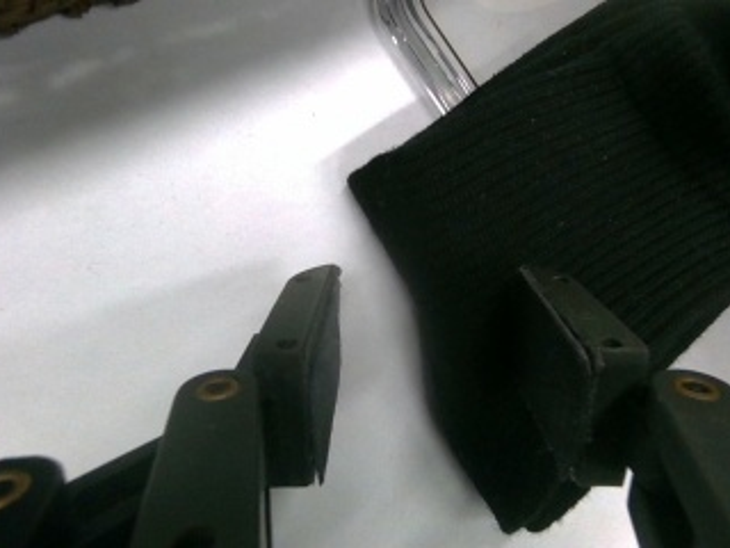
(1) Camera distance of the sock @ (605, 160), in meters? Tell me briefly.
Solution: About 0.116 m from the camera.
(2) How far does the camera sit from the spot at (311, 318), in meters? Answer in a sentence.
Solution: The camera is 0.079 m from the spot at (311, 318).
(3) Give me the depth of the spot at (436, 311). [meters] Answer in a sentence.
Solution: Its depth is about 0.102 m.
